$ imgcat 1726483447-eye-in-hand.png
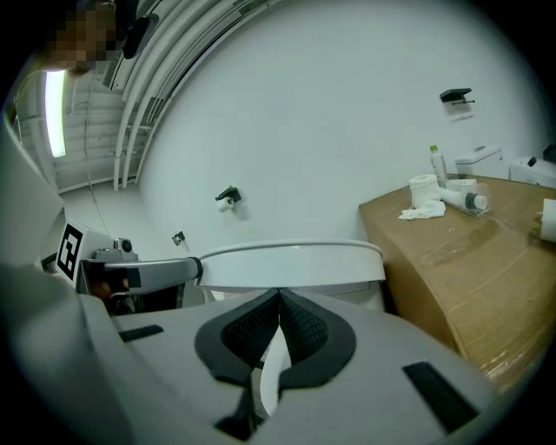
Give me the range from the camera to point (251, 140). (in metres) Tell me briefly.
Roughly 0.791 m from the viewpoint.

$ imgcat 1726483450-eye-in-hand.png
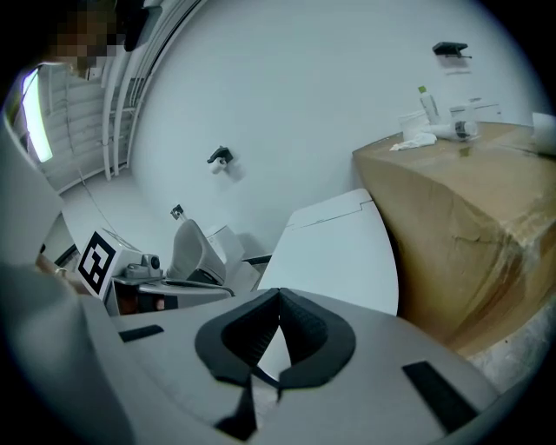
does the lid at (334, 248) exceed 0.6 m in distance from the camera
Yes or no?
no

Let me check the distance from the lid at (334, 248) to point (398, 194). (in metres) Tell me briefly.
It comes to 0.214 m.

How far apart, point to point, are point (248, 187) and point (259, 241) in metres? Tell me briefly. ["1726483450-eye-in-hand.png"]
Estimated: 0.533 m.

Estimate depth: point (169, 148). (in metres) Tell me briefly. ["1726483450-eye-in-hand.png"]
1.027 m from the camera.

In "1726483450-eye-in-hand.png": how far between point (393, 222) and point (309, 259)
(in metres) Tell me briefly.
Looks like 0.253 m.

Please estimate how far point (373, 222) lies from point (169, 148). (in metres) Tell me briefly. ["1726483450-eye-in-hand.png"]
I'd say 1.777 m.

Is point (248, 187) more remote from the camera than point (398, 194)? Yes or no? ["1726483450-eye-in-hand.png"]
yes

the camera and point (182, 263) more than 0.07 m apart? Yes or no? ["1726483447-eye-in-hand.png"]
yes

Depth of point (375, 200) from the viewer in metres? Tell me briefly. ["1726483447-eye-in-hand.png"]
It's about 0.602 m away.

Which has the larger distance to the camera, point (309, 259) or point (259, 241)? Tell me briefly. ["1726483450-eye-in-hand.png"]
Point (259, 241) is further away.

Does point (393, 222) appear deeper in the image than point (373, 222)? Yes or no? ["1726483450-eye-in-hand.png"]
no

